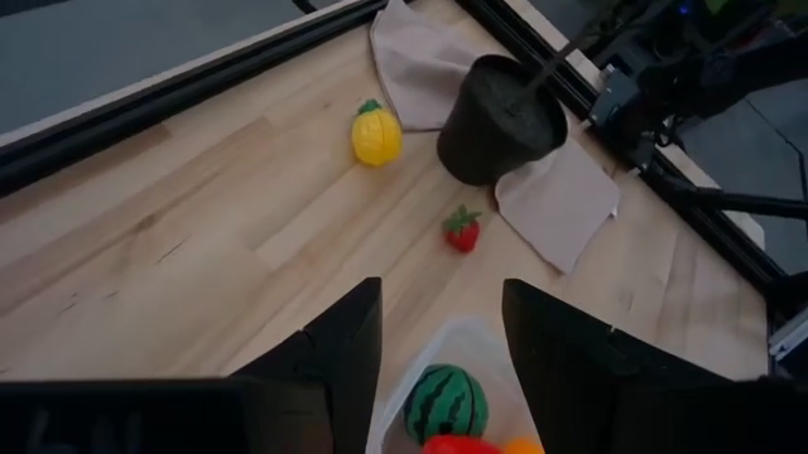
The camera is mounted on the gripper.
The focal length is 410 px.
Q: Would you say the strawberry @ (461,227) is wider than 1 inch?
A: Yes.
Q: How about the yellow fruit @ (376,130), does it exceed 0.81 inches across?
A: Yes.
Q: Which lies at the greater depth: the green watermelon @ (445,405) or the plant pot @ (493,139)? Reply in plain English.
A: The plant pot, I'd say.
